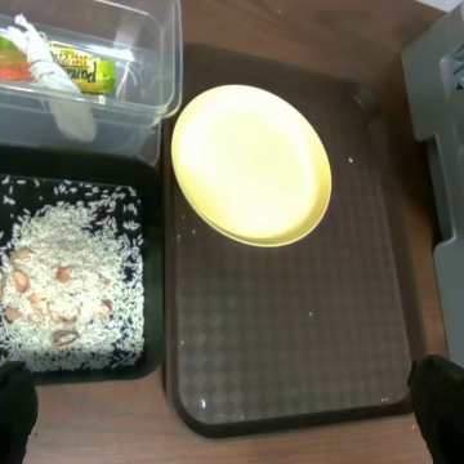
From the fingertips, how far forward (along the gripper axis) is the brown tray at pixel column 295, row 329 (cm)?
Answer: 26.7
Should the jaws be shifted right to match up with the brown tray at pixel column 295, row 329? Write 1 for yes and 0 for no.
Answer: 1
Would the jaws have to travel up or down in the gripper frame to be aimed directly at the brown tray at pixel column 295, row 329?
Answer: down
